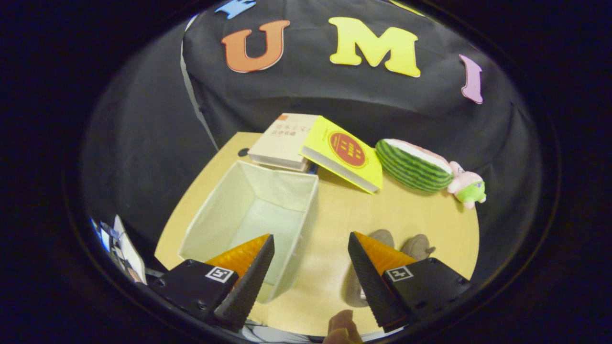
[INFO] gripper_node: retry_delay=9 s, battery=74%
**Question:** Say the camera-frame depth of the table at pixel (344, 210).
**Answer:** 15.8 inches.

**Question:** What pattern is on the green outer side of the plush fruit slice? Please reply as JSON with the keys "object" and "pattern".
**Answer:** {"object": "plush fruit slice", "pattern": "dark and light green stripes"}

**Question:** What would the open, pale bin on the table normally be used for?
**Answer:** Storing or carrying things

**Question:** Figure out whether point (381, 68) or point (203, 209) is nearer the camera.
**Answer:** Point (203, 209).

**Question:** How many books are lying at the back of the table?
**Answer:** There are two books at the back of the table.

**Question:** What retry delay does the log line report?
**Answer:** 9 s

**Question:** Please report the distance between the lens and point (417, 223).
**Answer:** 13.5 inches.

